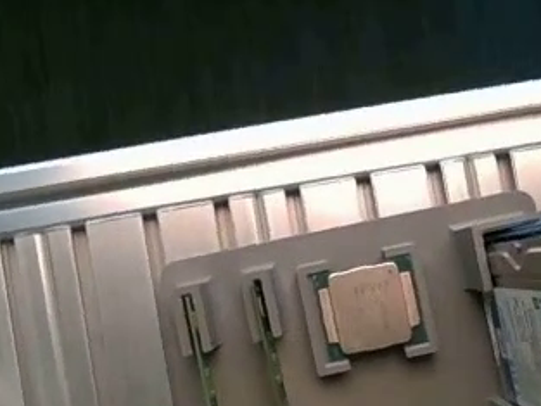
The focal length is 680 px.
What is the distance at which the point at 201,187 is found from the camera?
387mm

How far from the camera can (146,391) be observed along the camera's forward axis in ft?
1.24

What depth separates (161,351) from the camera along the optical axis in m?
0.38

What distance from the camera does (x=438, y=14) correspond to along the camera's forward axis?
125.4 cm

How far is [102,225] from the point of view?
1.277ft

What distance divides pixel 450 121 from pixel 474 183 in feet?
0.12

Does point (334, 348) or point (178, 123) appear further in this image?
point (178, 123)

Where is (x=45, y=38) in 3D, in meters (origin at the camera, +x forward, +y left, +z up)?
(1.290, 0.403, 0.296)

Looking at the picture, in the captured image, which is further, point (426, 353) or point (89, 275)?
point (89, 275)

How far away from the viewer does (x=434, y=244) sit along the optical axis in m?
0.36

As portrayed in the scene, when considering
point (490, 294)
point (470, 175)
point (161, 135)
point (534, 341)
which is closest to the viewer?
point (534, 341)

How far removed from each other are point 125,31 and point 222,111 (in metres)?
0.23

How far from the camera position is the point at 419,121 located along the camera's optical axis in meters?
0.38

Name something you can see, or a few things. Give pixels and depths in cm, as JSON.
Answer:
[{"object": "square processor", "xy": [365, 308], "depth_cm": 35.0}, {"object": "ram sticks", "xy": [211, 405], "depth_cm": 34.8}]

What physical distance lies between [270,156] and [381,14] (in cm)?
95.1

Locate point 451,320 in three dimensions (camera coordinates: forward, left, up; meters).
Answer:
(0.360, -0.099, -0.064)

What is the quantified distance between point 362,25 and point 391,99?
5.86 inches

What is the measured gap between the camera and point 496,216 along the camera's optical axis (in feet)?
1.19
